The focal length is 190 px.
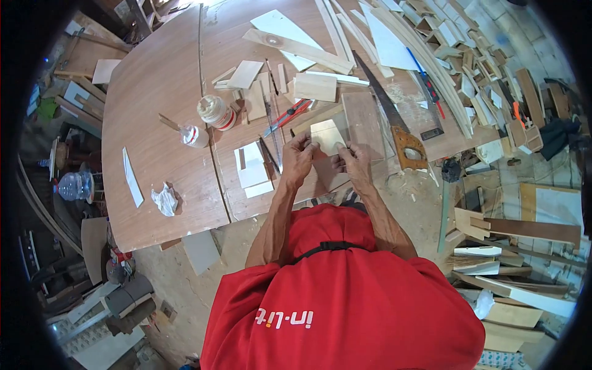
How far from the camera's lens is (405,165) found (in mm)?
508

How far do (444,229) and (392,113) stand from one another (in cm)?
138.8

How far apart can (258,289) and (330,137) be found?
13.84 inches

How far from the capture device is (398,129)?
1.670ft

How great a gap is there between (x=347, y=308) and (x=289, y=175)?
27.4cm

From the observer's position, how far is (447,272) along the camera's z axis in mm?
1362

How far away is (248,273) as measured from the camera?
0.338 meters

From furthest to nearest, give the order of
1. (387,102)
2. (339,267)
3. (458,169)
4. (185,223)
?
(458,169), (185,223), (387,102), (339,267)

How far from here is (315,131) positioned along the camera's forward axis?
0.422 metres

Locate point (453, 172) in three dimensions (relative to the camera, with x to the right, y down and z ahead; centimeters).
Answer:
(123.6, -15.7, 124.3)

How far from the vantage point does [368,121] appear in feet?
1.649

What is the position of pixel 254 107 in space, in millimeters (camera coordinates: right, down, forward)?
(-160, -259, 533)

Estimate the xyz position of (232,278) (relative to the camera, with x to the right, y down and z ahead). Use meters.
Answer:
(-0.149, 0.175, 0.336)

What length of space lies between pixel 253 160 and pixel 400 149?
43.7 cm

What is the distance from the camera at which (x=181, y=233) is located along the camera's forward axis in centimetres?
56.9

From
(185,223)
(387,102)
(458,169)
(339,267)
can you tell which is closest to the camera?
(339,267)

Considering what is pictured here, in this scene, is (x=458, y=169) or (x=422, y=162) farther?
(x=458, y=169)

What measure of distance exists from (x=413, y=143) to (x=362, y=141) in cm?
17.5

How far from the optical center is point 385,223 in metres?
0.383

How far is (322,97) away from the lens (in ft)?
1.704

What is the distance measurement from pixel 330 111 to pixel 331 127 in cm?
14.3

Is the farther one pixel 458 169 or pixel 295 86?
pixel 458 169

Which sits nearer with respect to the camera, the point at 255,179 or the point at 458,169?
the point at 255,179
